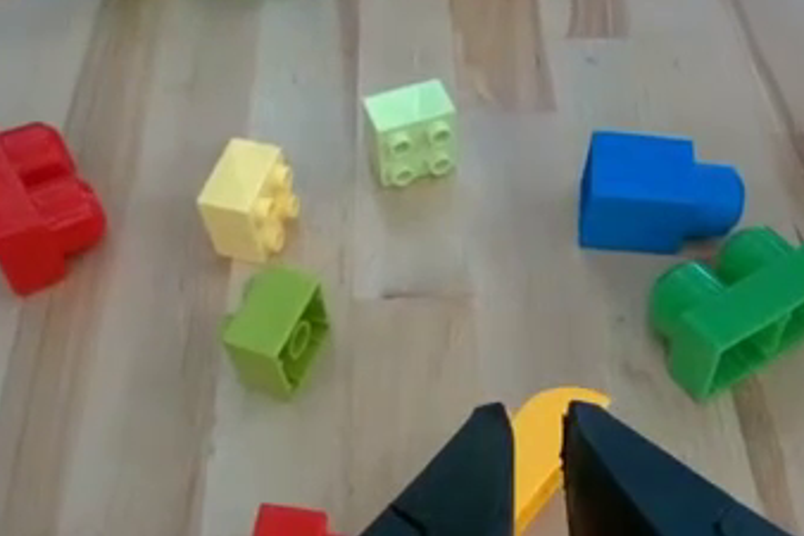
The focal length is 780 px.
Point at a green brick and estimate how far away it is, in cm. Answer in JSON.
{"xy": [750, 303], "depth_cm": 25.2}
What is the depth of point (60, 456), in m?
0.251
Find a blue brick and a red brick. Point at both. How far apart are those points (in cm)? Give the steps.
Blue brick: at (655, 191), depth ≈ 27.7 cm
Red brick: at (20, 198), depth ≈ 26.6 cm
Gap across the image ≈ 22.1 cm
Depth gap = 27.7 - 26.6 = 1.1 cm
Straight-line distance = sqrt(gap across the image^2 + depth gap^2) = sqrt(22.1^2 + 1.1^2) = 22.1 cm
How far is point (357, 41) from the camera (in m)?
0.360
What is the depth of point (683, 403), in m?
0.268
